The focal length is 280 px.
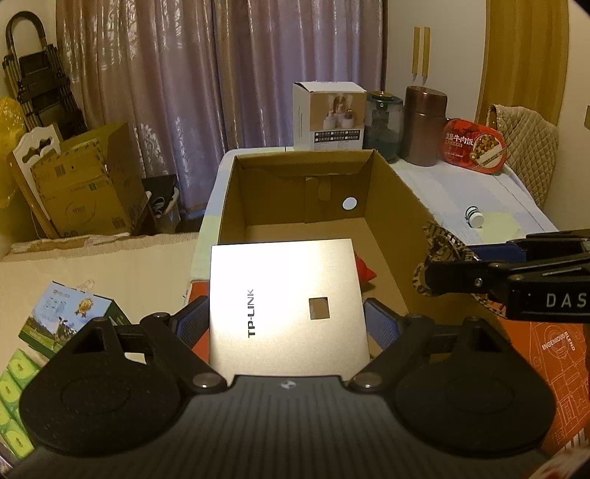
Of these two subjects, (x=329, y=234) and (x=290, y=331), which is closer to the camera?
(x=290, y=331)

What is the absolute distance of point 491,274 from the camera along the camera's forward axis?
113 mm

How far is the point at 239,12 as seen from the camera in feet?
3.31

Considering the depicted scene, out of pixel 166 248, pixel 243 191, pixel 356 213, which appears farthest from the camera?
pixel 166 248

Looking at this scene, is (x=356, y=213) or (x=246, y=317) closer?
(x=246, y=317)

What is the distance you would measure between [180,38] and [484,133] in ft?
4.69

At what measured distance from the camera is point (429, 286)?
0.15 meters

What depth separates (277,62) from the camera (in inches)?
49.26

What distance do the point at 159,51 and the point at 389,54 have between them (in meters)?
1.22

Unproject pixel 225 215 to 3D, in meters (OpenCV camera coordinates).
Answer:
(-0.065, -0.020, 0.283)

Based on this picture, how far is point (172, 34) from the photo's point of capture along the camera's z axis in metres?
1.06

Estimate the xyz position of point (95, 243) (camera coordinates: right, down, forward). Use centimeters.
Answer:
(-72.8, 3.7, 85.6)

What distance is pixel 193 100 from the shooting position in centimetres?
133.9

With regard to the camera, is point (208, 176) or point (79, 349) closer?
point (79, 349)

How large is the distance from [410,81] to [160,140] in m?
1.41

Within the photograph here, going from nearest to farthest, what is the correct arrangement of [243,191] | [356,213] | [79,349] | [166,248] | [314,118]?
[79,349], [243,191], [356,213], [314,118], [166,248]

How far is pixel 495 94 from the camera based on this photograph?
23.37 inches

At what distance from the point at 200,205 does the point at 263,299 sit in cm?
170.9

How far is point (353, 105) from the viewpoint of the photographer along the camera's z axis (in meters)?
0.53

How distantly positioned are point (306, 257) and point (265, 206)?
28.9 cm

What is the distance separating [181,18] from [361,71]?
1028 mm

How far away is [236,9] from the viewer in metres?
0.99

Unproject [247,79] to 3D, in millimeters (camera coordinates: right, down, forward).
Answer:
(-212, -802, 1261)
